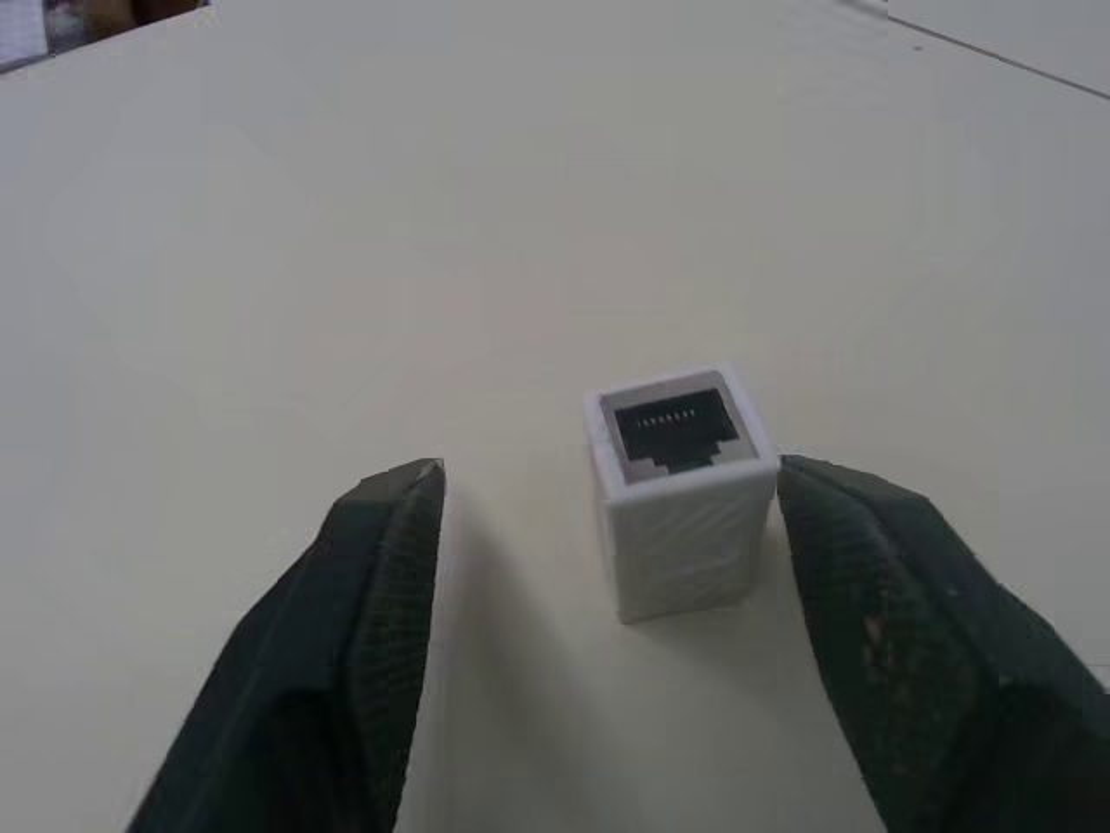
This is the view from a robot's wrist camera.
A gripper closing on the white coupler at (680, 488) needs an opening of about 0.022 meters.
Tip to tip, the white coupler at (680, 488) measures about 0.035 meters.
